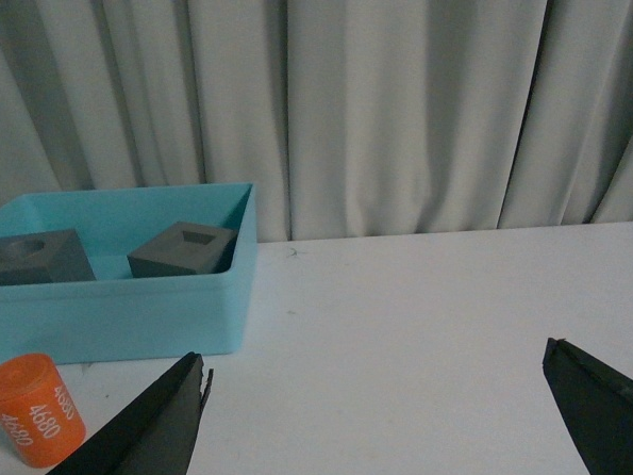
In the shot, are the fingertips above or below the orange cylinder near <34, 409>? above
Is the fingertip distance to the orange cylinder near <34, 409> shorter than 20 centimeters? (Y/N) N
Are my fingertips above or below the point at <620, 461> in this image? above
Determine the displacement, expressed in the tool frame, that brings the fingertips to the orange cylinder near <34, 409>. 22.1 centimeters to the left / 18.0 centimeters down / 13.6 centimeters forward
